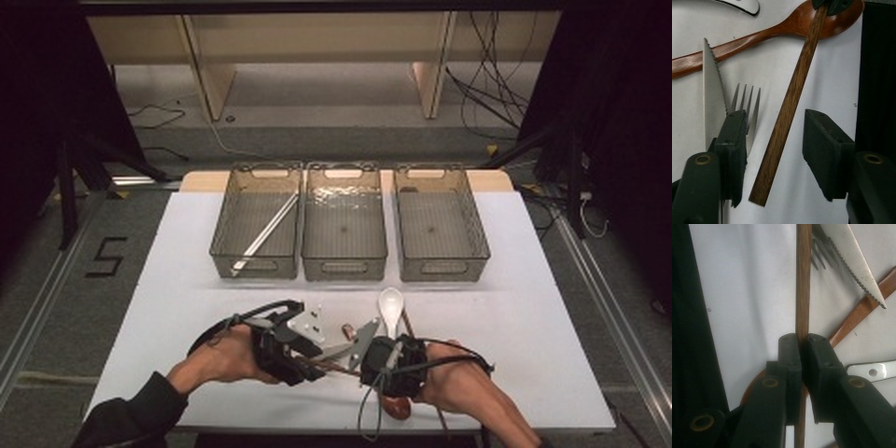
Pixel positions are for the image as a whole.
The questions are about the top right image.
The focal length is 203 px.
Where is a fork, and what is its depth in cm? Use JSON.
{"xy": [755, 115], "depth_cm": 16.9}
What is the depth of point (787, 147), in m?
0.16
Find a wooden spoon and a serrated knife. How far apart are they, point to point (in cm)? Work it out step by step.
Wooden spoon: pixel (762, 37), depth ~ 17.2 cm
Serrated knife: pixel (713, 93), depth ~ 15.6 cm
Difference across the image ~ 6.2 cm
Depth difference = 17.2 - 15.6 = 1.6 cm
Total distance = sqrt(difference across the image**2 + depth difference**2) = sqrt(6.2**2 + 1.6**2) = 6.4 cm
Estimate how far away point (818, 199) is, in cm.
15.7
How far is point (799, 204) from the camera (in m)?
0.16
